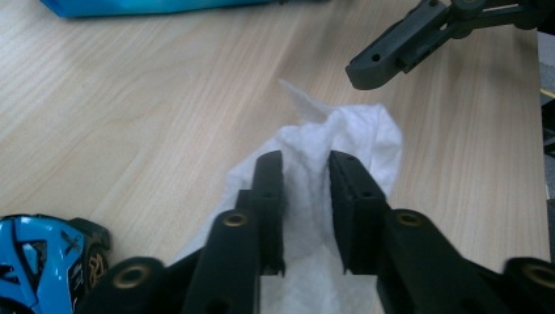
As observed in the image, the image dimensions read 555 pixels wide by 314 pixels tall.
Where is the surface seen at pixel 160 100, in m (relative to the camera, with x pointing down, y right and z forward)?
(-0.033, -0.068, 0.165)

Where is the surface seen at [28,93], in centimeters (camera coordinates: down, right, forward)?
(-3.5, -13.6, 15.4)

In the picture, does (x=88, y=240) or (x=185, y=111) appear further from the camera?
(x=185, y=111)

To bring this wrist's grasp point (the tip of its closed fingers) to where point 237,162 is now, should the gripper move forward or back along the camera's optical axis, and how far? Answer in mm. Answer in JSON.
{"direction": "forward", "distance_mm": 43}

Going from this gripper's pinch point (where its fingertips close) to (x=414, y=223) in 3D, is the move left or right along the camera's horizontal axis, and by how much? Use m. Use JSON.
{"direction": "right", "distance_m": 0.019}

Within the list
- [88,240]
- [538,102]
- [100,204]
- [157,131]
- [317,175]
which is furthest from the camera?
[538,102]

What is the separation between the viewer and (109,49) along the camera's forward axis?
17.4 cm

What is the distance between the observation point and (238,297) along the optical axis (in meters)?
0.048

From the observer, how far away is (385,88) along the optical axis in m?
0.197

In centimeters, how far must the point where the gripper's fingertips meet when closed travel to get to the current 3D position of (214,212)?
5.2

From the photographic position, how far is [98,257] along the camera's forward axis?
11.9 centimetres

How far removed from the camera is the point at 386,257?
6.1 cm

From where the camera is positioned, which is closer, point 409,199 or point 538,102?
point 409,199

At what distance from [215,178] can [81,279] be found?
0.229 ft

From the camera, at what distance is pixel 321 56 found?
0.656 feet

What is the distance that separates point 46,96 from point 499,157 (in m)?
0.278

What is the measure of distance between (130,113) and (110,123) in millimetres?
11

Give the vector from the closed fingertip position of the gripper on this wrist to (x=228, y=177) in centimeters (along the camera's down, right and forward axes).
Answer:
(0.3, -3.5, 3.6)

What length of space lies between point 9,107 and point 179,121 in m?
0.087

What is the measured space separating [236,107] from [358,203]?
0.399ft

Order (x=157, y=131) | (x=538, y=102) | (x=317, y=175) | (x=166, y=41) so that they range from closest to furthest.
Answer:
(x=317, y=175) → (x=157, y=131) → (x=166, y=41) → (x=538, y=102)

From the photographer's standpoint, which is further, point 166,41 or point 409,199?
point 166,41

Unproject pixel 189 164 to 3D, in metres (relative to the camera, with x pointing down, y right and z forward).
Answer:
(0.004, -0.047, 0.151)

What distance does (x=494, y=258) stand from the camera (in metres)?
0.156

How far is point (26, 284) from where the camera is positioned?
3.95 inches

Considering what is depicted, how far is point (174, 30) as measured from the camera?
188 mm

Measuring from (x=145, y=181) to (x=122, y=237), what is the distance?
1.13 inches
